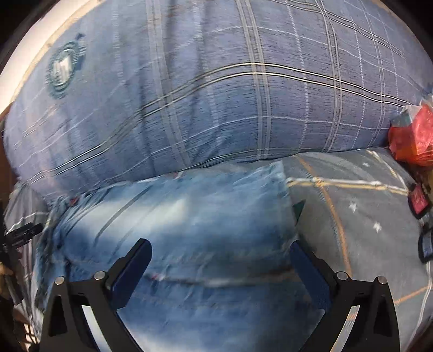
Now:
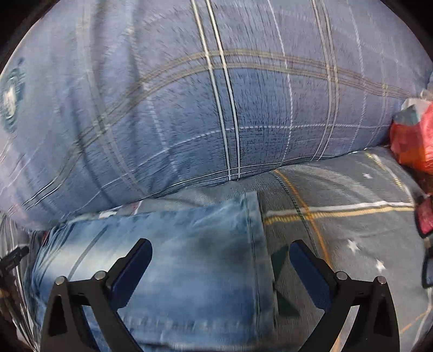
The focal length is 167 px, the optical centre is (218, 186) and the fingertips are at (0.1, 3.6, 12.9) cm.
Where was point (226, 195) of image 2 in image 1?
[257, 166]
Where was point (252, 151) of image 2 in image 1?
[278, 136]
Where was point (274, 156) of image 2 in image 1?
[294, 142]
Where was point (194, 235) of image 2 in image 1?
[233, 190]
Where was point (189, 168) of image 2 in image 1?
[230, 143]
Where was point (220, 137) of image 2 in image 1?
[257, 122]
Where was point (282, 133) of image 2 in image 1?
[300, 124]
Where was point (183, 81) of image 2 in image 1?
[235, 79]
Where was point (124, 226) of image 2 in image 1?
[168, 186]
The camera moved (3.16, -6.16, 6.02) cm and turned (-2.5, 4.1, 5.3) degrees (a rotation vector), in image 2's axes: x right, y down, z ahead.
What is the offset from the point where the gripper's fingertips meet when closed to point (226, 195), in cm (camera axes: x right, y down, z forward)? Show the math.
Same point in image 1: (257, 166)
Lens distortion: small
With the camera's turn undone = (257, 166) rotated by (2.5, -4.1, -5.3) degrees = (242, 156)
Parallax in y = 156 - 195 = -39 px
Pixels from centre = 156 - 186 = -30 px
Depth = (focal length · move down - pixels from centre · move ahead) / parallax = (167 · (-6.16) - (-30) · 6.02) / (-39) = (-1028.72 - (-180.6)) / (-39) = -848.12 / (-39) = 21.7 cm
Right of the camera = (x - centre x) · depth / focal length = (226 - 218) · 21.7 / 167 = 1.0 cm
Down from the camera = (y - centre y) · depth / focal length = (195 - 186) · 21.7 / 167 = 1.2 cm
Offset = (right, down, depth) - fingertips = (1.0, 1.2, 21.7) - (0.1, 3.6, 12.9) = (0.9, -2.4, 8.8) cm
If I closed now, would that point be between the fingertips? no
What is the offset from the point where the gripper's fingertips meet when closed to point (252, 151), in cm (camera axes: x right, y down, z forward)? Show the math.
Same point in image 1: (278, 136)
Lens distortion: too large to triangulate
Depth by eye ≈ 20.6 cm
Right of the camera ≈ 4.3 cm
Down from the camera ≈ -4.5 cm
Offset = (right, down, depth) - fingertips = (4.3, -4.5, 20.6) - (0.1, 3.6, 12.9) = (4.2, -8.1, 7.7) cm
If I closed now, would that point be between the fingertips? no
